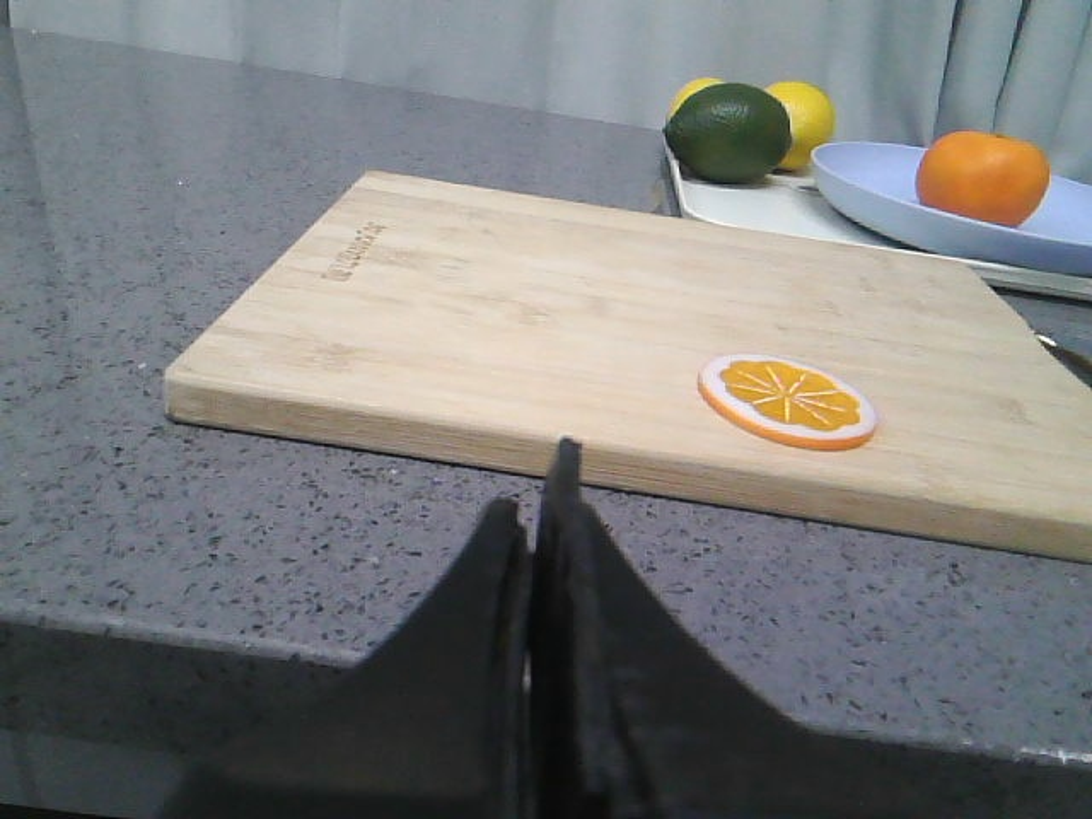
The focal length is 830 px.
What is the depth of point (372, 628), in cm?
19.3
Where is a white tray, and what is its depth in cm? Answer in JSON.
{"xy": [782, 203], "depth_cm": 56.9}
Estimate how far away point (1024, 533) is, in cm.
25.1
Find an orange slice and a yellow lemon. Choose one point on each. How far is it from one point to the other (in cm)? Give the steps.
Orange slice: at (787, 401), depth ≈ 27.6 cm
Yellow lemon: at (806, 101), depth ≈ 62.0 cm
Difference in the image plane ≈ 23.7 cm
Depth difference = 62.0 - 27.6 = 34.4 cm
Straight-line distance = √(difference in the image plane² + depth difference²) = √(23.7² + 34.4²) = 41.8 cm
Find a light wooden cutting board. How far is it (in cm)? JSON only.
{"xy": [446, 323], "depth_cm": 30.2}
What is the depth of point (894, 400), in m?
0.298
